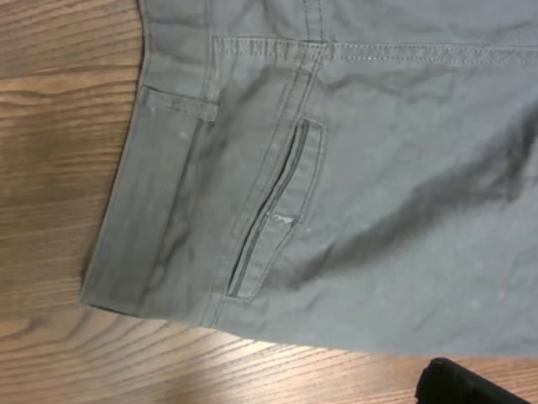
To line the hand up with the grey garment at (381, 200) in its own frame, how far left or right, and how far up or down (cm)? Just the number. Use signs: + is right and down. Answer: +12.1, +5.6
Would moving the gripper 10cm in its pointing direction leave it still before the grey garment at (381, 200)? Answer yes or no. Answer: yes
